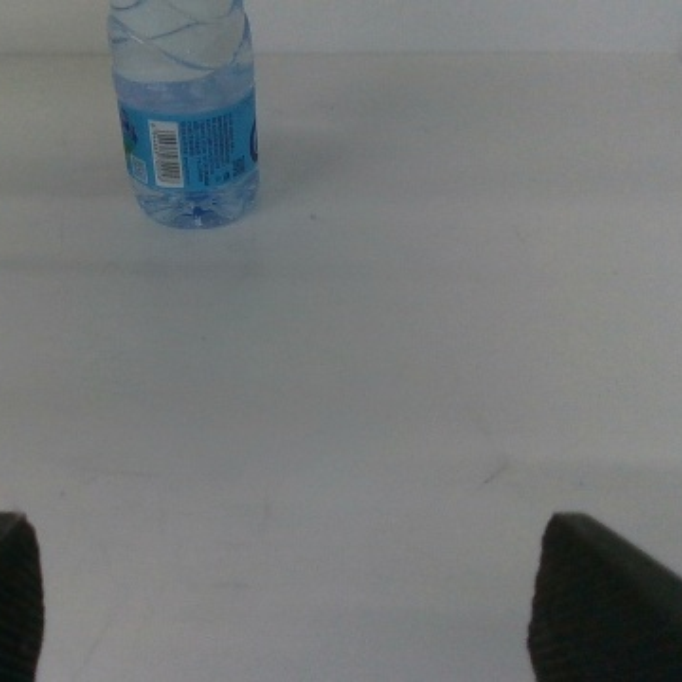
Input: I need to point straight at the bottle located at x=179, y=38. How much left/right, how much up/down?
1: right: 4cm, then down: 6cm 2: left: 4cm, then up: 6cm 3: left: 4cm, then down: 6cm 4: right: 4cm, then up: 6cm
Output: 2: left: 4cm, then up: 6cm
Input: How far must the jaws travel forward to reach the level of the bottle located at x=179, y=38?
1: 7cm 2: 14cm 3: 29cm
Output: 3: 29cm
